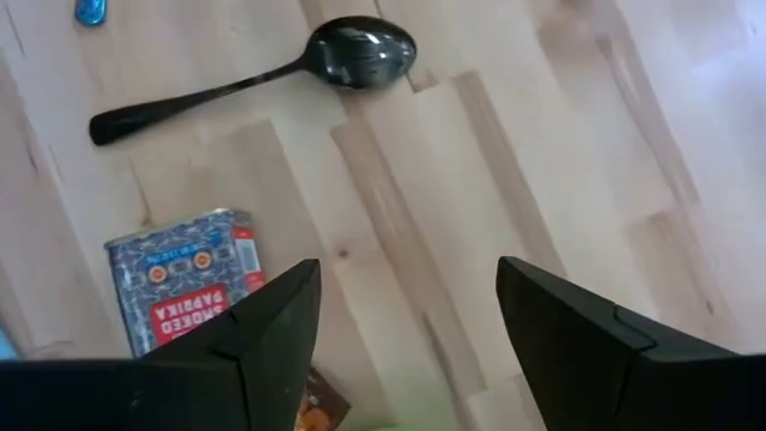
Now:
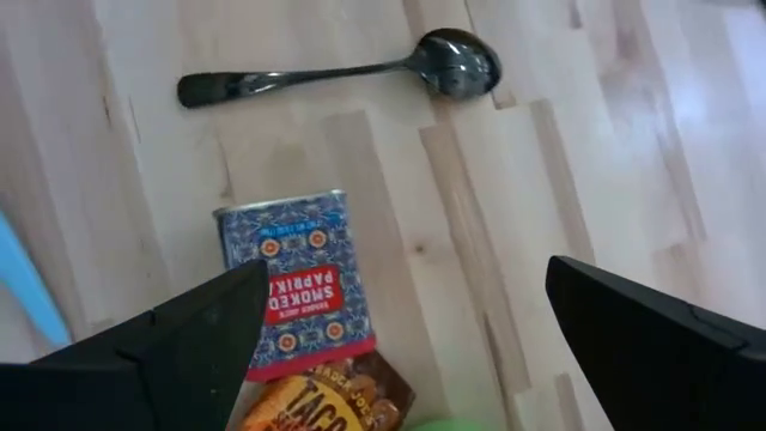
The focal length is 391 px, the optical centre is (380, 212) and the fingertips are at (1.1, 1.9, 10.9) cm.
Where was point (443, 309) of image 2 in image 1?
[376, 313]
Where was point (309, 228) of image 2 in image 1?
[192, 250]
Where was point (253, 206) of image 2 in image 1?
[137, 236]
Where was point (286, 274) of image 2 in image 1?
[175, 298]
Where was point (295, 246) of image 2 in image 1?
[181, 269]
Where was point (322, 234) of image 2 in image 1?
[206, 254]
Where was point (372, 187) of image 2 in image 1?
[286, 195]
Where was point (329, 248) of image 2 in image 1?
[214, 268]
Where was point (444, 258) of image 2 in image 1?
[371, 259]
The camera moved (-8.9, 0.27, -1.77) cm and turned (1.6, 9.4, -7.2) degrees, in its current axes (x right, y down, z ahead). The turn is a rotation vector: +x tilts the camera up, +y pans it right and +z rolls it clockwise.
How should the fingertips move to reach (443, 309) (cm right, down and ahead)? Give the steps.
Same point in image 1: (376, 313)
Lens distortion: small
With the camera's turn undone = (376, 313) rotated by (-1.6, -9.4, 7.2) degrees = (297, 321)
Shift in x = 297 - 443 = -146 px
Pixels from centre = 297 - 380 = -83 px
Depth = (focal length * move right - pixels from centre * move ahead) / shift = (391 * (-8.9) - (-83) * (-1.77)) / (-146) = (-3479.9 - 146.91) / (-146) = -3626.81 / (-146) = 24.8 cm
Right of the camera = (x - centre x) * depth / focal length = (443 - 380) * 24.8 / 391 = 4.0 cm
Down from the camera = (y - centre y) * depth / focal length = (309 - 212) * 24.8 / 391 = 6.2 cm
From the fingertips = (right, down, depth) - fingertips = (4.0, 6.2, 24.8) - (1.1, 1.9, 10.9) = (2.9, 4.3, 13.9) cm
If I closed now, would that point be between the fingertips? no
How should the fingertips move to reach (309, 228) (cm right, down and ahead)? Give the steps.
Same point in image 1: (192, 250)
Lens distortion: small
With the camera's turn undone = (192, 250) rotated by (-1.6, -9.4, 7.2) degrees = (100, 235)
Shift in x = 100 - 309 = -209 px
Pixels from centre = 100 - 380 = -280 px
Depth = (focal length * move right - pixels from centre * move ahead) / shift = (391 * (-8.9) - (-280) * (-1.77)) / (-209) = (-3479.9 - 495.6) / (-209) = -3975.5 / (-209) = 19.0 cm
Right of the camera = (x - centre x) * depth / focal length = (309 - 380) * 19.0 / 391 = -3.5 cm
Down from the camera = (y - centre y) * depth / focal length = (228 - 212) * 19.0 / 391 = 0.8 cm
From the fingertips = (right, down, depth) - fingertips = (-3.5, 0.8, 19.0) - (1.1, 1.9, 10.9) = (-4.6, -1.1, 8.1) cm
If I closed now, would that point be between the fingertips? no
